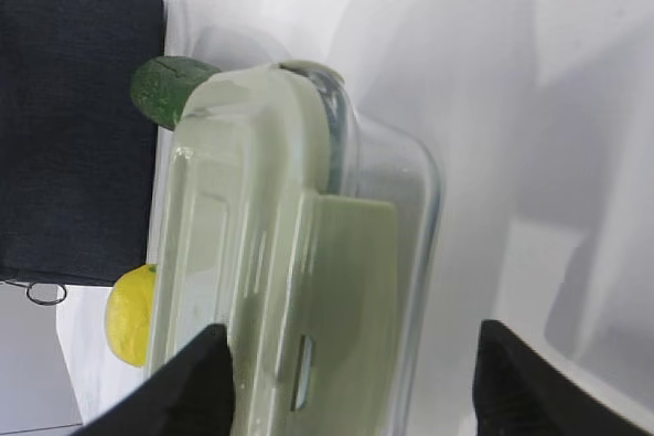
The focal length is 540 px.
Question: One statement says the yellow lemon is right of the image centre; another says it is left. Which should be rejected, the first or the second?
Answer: The first

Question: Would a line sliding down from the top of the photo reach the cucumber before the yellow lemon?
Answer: Yes

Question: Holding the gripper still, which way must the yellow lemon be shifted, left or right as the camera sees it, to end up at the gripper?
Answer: Right

